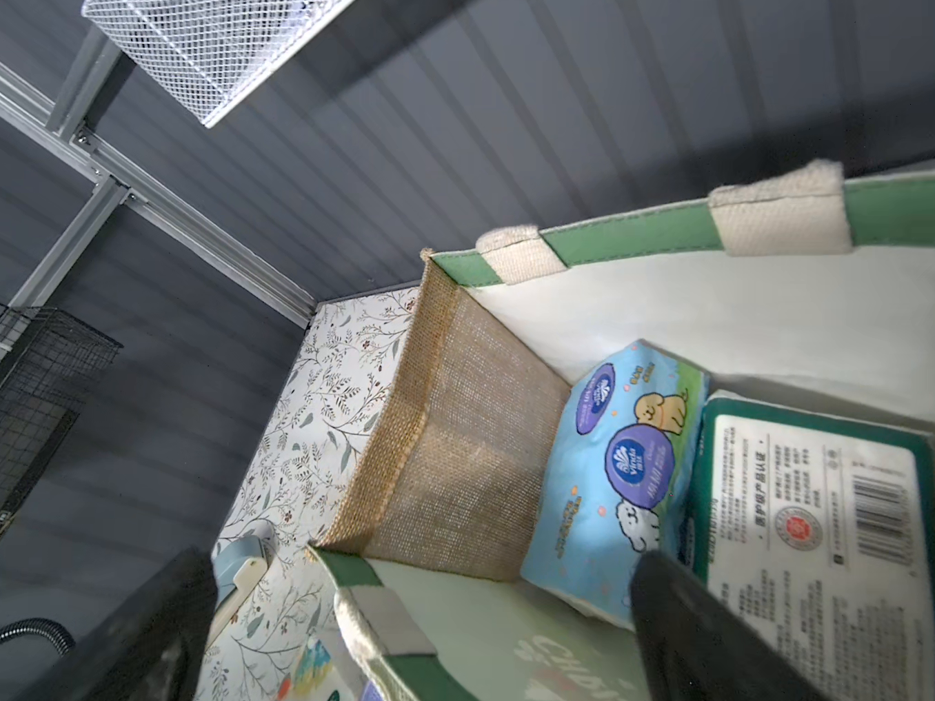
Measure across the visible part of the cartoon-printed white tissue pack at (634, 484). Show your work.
True size ≈ 7.8 cm
Edge pixels: (548, 463), (685, 497)
Size in pixels = sqrt((685 - 548)^2 + (497 - 463)^2) = 141 px
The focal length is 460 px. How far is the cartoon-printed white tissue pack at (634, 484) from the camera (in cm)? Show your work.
Depth = focal length * true size / size in pixels = 460 * 7.8 / 141 = 25.4 cm
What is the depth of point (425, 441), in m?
0.268
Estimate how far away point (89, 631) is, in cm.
64.3
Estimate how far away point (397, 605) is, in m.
0.217
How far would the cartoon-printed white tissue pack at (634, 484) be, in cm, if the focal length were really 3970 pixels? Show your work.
Depth = focal length * true size / size in pixels = 3970 * 7.8 / 141 = 219.6 cm
